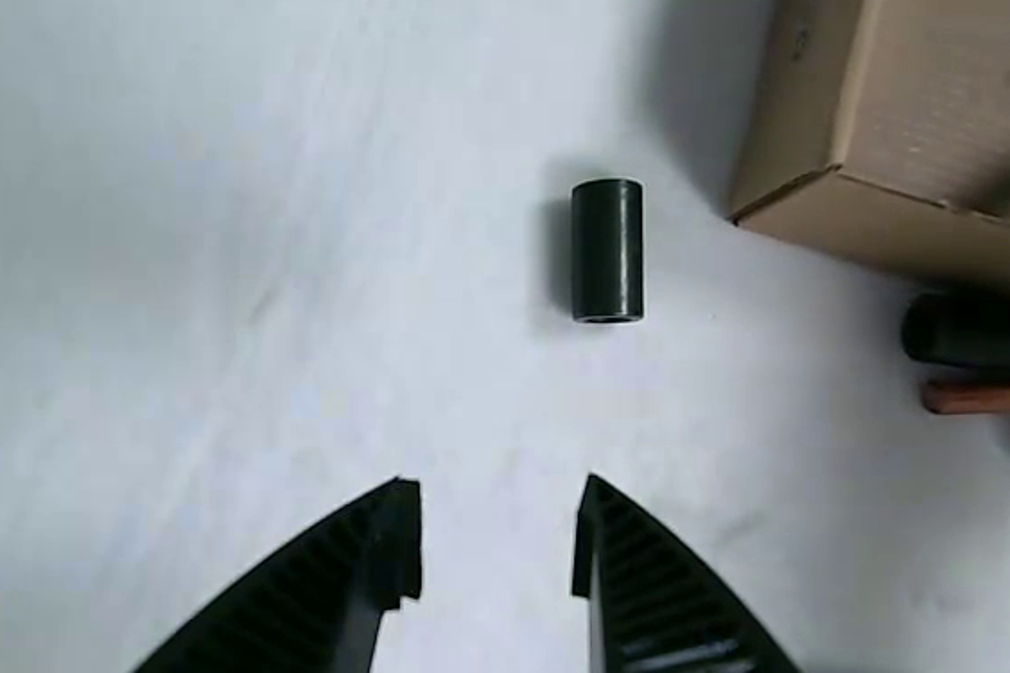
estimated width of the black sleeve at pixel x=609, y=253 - 1.9 centimeters
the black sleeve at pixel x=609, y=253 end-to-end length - 3.7 centimeters
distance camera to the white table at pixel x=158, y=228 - 21.7 centimeters
